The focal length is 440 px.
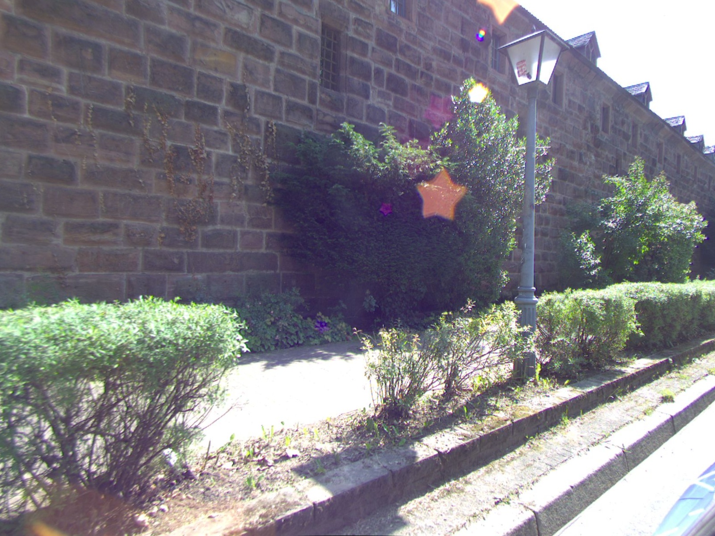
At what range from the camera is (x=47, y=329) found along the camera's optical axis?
501 cm

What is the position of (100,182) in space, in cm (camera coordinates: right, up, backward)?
(-368, 117, -627)

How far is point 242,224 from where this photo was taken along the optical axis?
7755 millimetres

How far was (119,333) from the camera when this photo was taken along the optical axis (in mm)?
5417

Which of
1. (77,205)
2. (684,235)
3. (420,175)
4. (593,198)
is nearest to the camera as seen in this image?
(77,205)

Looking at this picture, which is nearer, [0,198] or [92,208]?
[0,198]

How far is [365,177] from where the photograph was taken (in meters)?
8.01

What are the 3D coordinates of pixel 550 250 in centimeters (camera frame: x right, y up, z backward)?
(674, 60, -1560)

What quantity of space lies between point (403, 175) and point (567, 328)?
369 centimetres

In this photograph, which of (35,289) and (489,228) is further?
(489,228)

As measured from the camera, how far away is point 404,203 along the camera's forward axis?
8309mm

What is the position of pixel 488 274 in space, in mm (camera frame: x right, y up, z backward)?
(2872, -124, -9788)

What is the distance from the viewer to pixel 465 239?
9.28 metres

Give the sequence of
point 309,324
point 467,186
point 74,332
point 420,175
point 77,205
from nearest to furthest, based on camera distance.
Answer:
point 74,332
point 77,205
point 309,324
point 420,175
point 467,186

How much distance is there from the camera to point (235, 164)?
7613 millimetres

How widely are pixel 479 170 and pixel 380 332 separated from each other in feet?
11.8

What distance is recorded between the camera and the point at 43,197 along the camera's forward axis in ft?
19.1

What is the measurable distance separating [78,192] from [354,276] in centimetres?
466

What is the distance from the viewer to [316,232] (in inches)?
310

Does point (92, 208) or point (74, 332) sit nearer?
point (74, 332)

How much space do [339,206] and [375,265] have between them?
47.1 inches

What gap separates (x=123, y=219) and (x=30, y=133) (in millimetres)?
1512

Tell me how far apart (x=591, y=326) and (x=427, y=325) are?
14.1 ft
